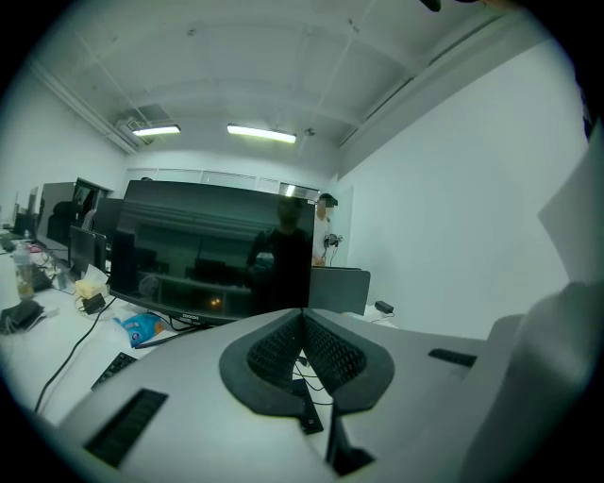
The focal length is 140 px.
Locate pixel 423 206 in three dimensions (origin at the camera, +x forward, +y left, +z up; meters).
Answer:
(1.277, -1.319, 0.381)

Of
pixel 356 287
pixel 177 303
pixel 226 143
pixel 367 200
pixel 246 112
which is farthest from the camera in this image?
pixel 226 143

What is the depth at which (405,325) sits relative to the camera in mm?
1262

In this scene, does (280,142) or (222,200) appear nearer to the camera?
(222,200)

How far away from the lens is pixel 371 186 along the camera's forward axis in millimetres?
2186

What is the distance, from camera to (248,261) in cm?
38.7

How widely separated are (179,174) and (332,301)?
4.521m

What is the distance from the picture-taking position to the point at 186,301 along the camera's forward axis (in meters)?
0.331

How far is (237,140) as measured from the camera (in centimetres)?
323.3

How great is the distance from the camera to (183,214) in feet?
1.112

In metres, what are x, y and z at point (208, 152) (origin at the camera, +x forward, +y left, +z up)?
(3.035, 2.537, 2.363)

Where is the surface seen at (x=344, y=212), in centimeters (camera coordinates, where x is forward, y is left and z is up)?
(294.7, -88.9, 59.8)

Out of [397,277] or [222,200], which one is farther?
[397,277]

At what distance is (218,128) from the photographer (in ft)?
10.036

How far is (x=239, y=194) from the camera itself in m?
0.389

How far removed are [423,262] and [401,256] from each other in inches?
11.88

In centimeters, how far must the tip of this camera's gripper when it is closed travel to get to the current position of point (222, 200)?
39.7

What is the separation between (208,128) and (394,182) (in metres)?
4.776

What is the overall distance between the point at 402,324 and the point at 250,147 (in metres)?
4.777

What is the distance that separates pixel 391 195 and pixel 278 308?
2.056 meters

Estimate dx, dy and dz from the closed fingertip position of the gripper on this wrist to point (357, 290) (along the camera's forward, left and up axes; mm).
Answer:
(464, -224, -160)

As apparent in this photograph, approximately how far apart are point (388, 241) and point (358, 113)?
325.0 cm

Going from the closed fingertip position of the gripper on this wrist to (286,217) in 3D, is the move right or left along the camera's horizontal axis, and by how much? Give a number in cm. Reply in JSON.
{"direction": "left", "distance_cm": 5.8}

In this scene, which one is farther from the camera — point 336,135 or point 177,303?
point 336,135

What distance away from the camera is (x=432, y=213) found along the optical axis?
1162 mm

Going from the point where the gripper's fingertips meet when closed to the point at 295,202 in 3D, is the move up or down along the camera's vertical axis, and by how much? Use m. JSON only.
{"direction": "up", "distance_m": 0.173}

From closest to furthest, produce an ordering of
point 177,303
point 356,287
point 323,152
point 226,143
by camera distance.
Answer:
1. point 177,303
2. point 356,287
3. point 226,143
4. point 323,152
